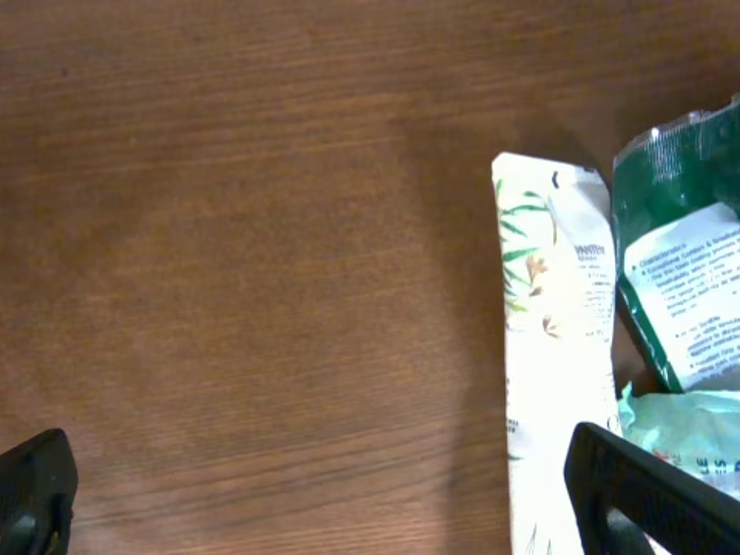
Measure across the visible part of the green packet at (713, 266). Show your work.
Actual size ≈ 12.2 cm
Edges: (713, 113), (713, 389)
Apparent size = 389 - 113 = 276 px
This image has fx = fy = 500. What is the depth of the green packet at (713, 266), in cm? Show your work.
Distance from the camera = focal length · actual size / apparent size = 500 · 12.2 / 276 = 22.1 cm
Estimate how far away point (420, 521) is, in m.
0.23
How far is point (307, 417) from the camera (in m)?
0.23
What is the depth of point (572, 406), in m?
0.20
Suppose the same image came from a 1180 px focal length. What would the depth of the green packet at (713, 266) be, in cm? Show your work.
Distance from the camera = focal length · actual size / apparent size = 1180 · 12.2 / 276 = 52.2 cm
